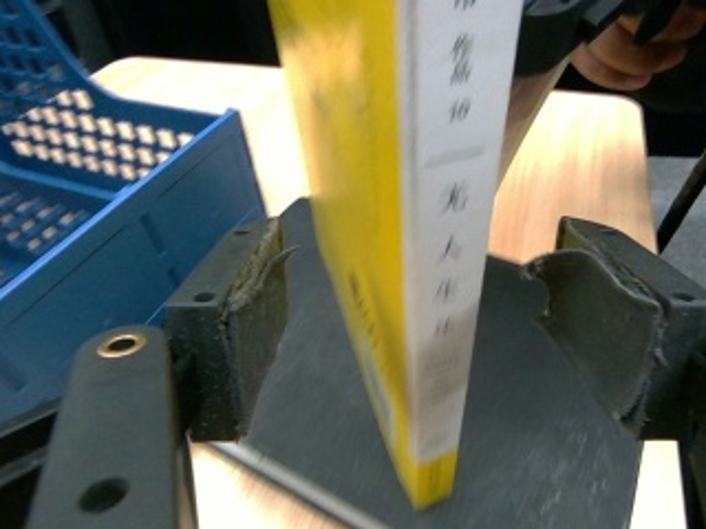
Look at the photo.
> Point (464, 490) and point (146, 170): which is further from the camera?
point (146, 170)
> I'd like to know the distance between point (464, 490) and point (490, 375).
0.053 meters
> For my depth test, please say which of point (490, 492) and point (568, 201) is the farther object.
point (568, 201)
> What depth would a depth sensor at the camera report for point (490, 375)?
0.210 meters
